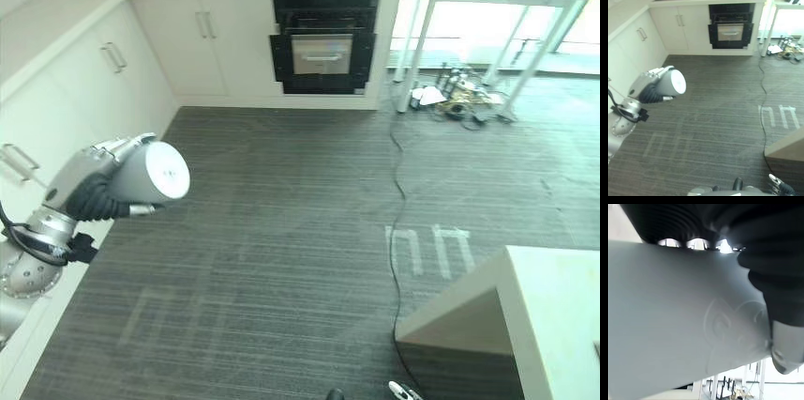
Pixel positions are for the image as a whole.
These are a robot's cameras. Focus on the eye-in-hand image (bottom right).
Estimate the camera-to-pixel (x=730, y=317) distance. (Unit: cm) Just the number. 8.0
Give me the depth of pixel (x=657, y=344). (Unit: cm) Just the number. 6.8
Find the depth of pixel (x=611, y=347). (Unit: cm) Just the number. 6.3
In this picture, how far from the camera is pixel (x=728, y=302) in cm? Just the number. 8.1
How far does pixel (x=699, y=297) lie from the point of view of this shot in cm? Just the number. 7.5
